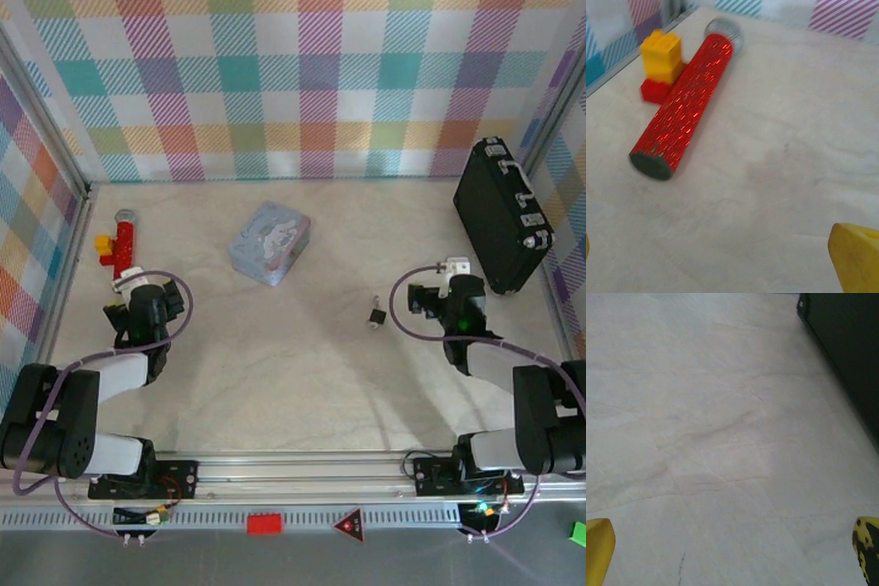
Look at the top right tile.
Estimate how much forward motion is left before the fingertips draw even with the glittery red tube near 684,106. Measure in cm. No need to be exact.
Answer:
Close to 14 cm.
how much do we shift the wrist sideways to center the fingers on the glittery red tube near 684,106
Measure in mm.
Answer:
Close to 19 mm left.
